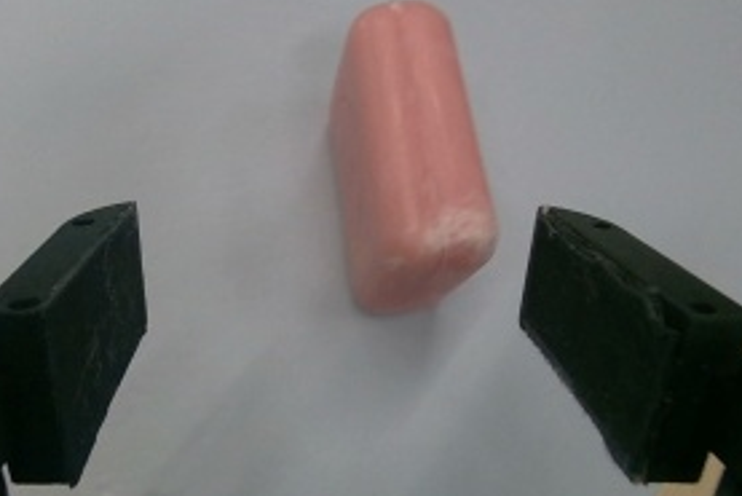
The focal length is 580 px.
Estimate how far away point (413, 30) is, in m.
0.154
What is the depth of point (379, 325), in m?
0.182
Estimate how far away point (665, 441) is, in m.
0.077
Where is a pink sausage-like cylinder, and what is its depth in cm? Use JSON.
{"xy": [416, 210], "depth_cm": 13.8}
